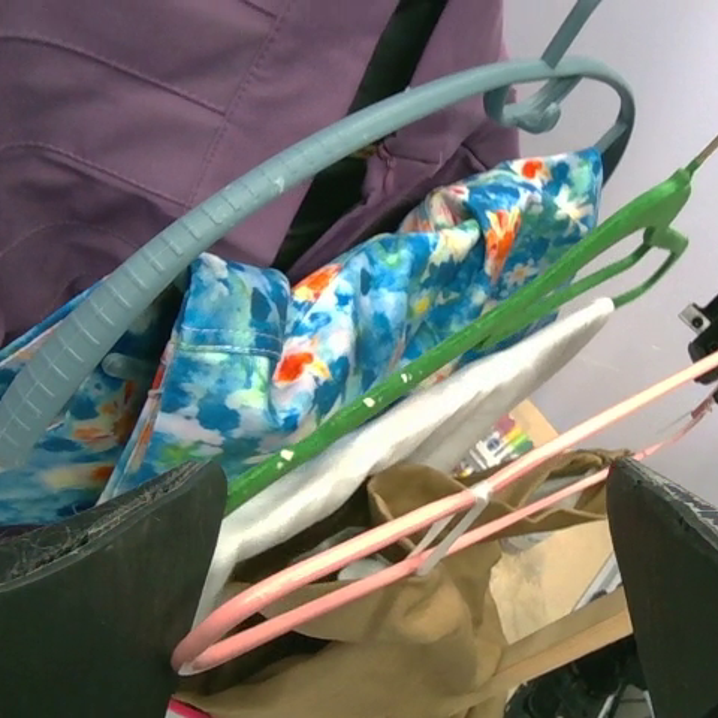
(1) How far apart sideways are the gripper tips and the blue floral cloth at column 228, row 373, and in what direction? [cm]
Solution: Something like 5.2 centimeters left.
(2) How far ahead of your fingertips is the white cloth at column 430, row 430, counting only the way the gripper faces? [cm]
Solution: About 8.9 centimeters along the axis.
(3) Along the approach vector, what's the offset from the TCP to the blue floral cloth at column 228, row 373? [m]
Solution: Approximately 0.035 meters.
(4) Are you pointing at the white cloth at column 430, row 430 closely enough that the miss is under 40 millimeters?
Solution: no
